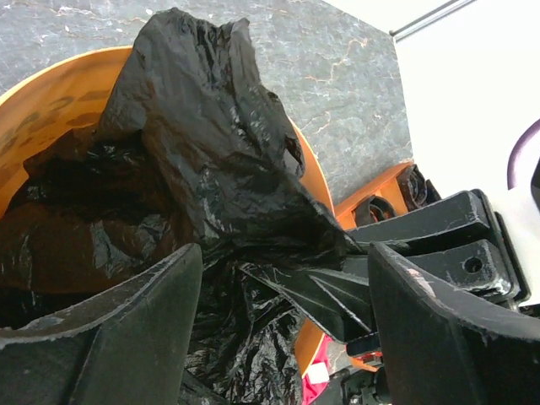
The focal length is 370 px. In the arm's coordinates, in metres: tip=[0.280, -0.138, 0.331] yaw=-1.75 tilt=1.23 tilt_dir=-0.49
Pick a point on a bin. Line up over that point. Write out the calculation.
Bin: pixel (54, 103)
Where the gripper would land: (90, 275)
Gap right in the image ≈ -0.076 m
Gap up in the image ≈ 0.087 m
Image right, in the arm's axes = (cos(yaw), sin(yaw)) = (cos(-1.75), sin(-1.75)) = (-0.178, -0.984)
Image up, in the arm's axes = (-sin(yaw), cos(yaw)) = (0.984, -0.178)
Move = gap right · image right + gap up · image up = -0.076 · (-0.178, -0.984) + 0.087 · (0.984, -0.178) = (0.099, 0.059) m
Target = tip + move = (0.280, -0.138) + (0.099, 0.059) = (0.379, -0.079) m
Distance to move = √(0.099² + 0.059²) = 0.115 m
Lined up already (within 0.02 m)? 0.115 ≥ 0.02, so no
